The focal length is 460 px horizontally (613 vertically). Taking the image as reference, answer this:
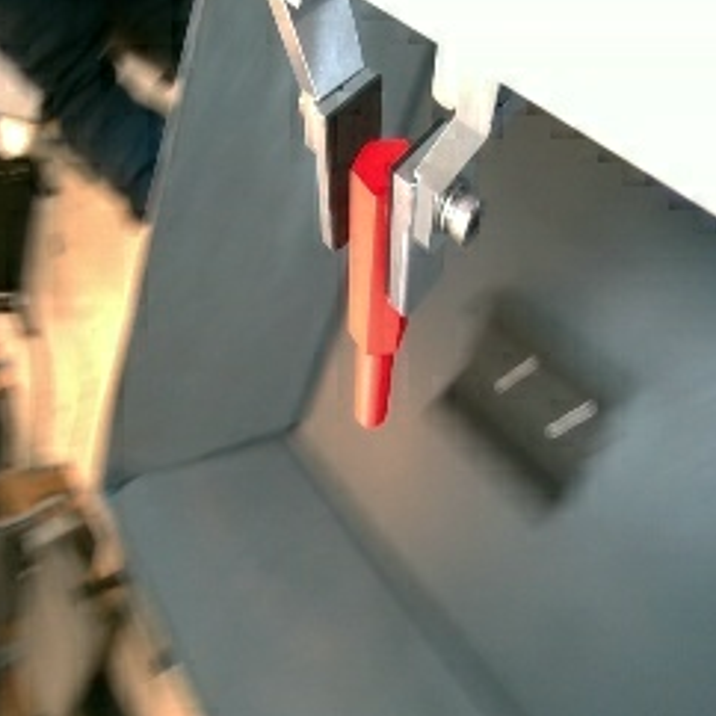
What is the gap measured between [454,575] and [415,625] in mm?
54

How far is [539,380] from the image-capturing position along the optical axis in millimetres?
382

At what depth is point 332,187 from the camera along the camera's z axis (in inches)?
5.36

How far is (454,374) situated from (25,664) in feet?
8.728

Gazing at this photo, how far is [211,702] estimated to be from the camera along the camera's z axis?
17.12 inches

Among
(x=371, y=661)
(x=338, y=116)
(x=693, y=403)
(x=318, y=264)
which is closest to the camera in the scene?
(x=338, y=116)

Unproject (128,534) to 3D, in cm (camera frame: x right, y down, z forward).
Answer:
(-26.2, 15.1, 52.3)

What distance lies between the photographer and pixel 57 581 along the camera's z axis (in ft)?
6.687

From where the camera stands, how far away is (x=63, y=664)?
1986mm

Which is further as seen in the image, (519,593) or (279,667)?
(279,667)

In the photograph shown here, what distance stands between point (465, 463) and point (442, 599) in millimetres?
104

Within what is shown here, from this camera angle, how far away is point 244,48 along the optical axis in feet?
1.410

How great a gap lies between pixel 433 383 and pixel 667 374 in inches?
7.47

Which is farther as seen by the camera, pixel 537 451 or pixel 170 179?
pixel 170 179

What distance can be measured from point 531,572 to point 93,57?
793 mm

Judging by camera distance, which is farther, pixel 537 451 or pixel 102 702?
pixel 102 702

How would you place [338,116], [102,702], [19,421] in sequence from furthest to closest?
[19,421]
[102,702]
[338,116]

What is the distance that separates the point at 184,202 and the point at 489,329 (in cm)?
31.7

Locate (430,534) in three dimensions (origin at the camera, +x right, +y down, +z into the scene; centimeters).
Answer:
(7.1, 12.9, 45.3)

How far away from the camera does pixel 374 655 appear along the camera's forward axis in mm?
438

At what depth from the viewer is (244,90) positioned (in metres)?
0.441

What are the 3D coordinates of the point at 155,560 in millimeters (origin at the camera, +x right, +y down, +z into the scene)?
(-223, 168, 505)

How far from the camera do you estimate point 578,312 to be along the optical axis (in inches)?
14.55
